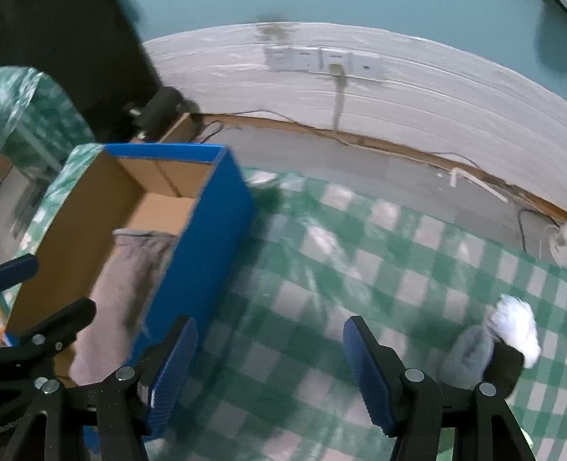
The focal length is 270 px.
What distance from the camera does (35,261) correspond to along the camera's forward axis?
136 millimetres

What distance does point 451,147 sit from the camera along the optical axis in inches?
28.25

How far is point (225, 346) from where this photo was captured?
256 mm

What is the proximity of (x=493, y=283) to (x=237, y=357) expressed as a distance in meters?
0.306

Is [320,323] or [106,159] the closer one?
[320,323]

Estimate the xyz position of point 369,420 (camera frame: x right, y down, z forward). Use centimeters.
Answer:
(9.1, 18.8, 21.5)

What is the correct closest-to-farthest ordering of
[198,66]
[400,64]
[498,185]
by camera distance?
1. [400,64]
2. [498,185]
3. [198,66]

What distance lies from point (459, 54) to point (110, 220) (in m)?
0.824

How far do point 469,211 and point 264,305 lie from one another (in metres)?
0.758

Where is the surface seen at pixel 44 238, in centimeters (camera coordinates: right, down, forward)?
(-31.0, 0.3, 25.4)

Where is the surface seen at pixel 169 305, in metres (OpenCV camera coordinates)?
(-0.093, 0.060, 0.204)

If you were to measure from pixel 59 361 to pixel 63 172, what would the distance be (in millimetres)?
438

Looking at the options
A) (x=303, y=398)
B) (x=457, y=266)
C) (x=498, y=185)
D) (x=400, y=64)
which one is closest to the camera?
(x=303, y=398)

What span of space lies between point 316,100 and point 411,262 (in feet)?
2.270

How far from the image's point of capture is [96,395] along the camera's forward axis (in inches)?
2.23

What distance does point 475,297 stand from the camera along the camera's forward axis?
25.3 centimetres

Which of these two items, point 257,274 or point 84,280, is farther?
point 84,280

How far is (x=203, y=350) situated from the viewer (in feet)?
0.862

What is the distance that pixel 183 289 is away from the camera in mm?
221

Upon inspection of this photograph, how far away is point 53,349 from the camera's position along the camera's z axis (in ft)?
0.284

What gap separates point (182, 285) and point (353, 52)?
2.332 ft

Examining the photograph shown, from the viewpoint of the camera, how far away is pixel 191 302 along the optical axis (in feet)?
0.782

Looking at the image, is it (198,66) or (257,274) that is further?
(198,66)
